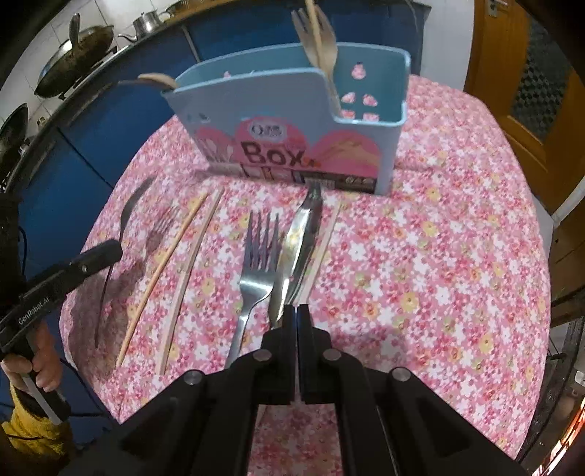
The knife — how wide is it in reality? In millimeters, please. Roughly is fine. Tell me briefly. Roughly 21mm.
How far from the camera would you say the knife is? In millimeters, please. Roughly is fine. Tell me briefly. That's 165mm.
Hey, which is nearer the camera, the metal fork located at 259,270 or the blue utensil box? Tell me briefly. I'd say the blue utensil box.
